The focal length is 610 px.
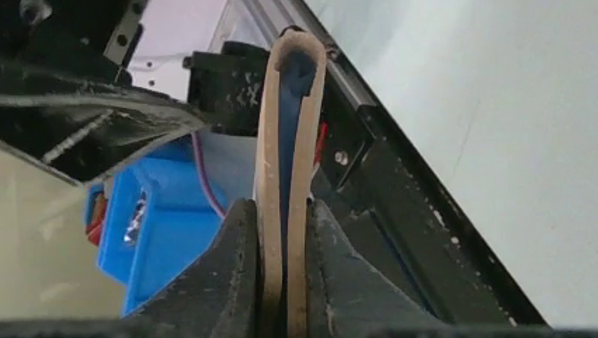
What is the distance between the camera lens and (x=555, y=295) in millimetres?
406

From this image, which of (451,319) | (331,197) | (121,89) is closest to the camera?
(121,89)

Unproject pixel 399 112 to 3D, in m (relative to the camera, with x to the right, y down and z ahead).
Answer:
(0.091, -0.052, 0.549)

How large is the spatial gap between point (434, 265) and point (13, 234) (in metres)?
1.236

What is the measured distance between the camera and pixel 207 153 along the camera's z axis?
2.908ft

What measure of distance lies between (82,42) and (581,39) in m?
0.314

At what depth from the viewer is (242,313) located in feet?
0.268

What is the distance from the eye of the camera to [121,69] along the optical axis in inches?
11.02

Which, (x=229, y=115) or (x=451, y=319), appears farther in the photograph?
(x=229, y=115)

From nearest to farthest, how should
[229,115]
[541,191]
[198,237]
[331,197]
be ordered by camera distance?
[541,191], [229,115], [331,197], [198,237]

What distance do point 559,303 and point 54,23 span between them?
0.349 meters

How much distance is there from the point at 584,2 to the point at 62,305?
1596 millimetres

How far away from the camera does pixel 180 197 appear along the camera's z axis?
0.791 metres

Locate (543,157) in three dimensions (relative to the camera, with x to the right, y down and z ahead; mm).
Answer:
(168, -8, 418)

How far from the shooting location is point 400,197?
536 mm

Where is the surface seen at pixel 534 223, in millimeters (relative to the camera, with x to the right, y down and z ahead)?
(162, 37, 423)

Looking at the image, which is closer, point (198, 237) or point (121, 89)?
point (121, 89)

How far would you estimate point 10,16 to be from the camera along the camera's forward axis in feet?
0.843

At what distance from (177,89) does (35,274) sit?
3.848 feet

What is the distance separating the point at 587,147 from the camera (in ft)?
1.284

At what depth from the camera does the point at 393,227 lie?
540 millimetres

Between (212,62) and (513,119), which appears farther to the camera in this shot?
(212,62)

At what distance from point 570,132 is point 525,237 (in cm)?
8.0
